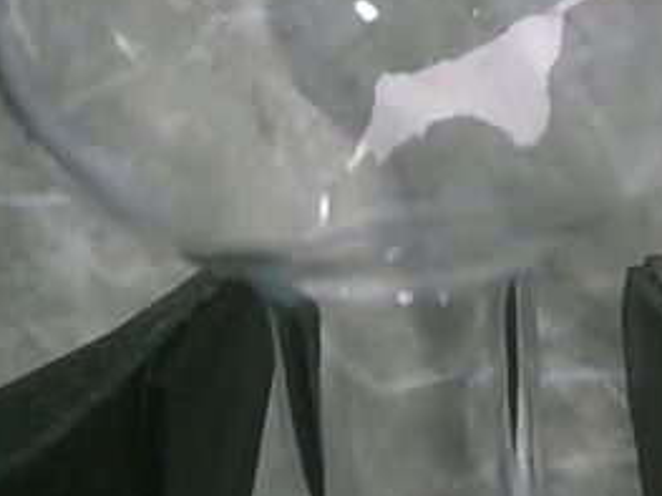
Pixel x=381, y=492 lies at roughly 18.4 cm from the camera.
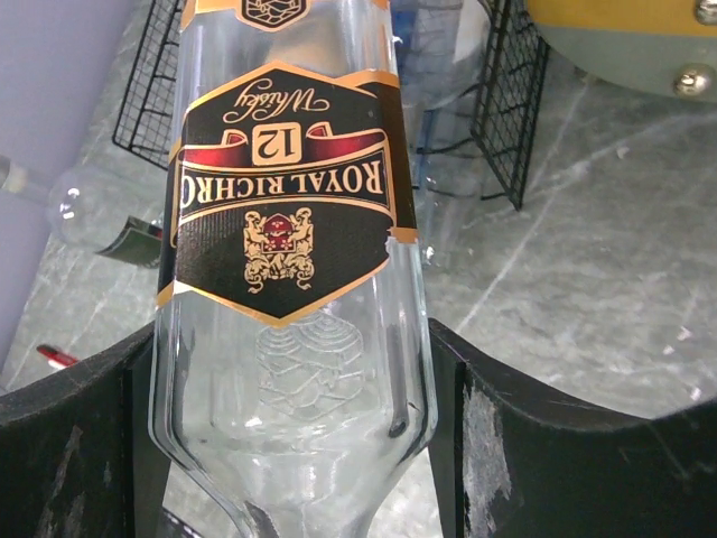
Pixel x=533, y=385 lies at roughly 9.1 cm from the camera.
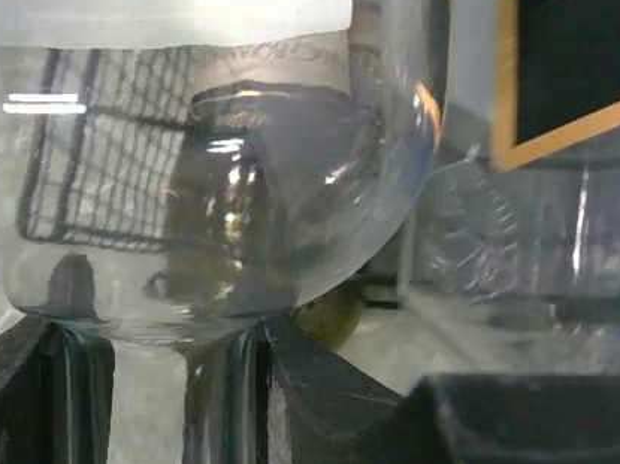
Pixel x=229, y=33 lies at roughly 12.9 cm from the camera.
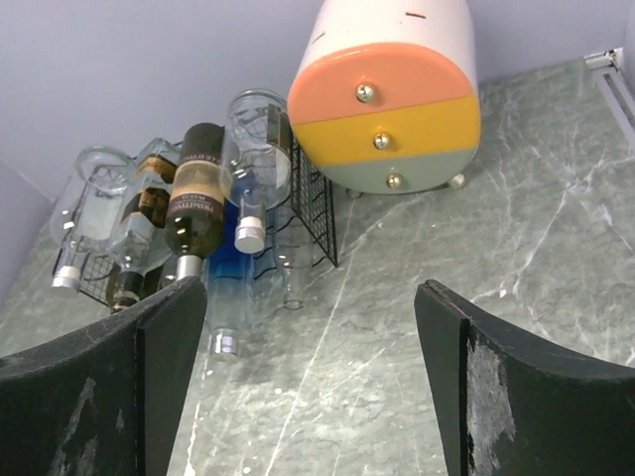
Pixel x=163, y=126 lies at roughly 83.1 cm from the camera.
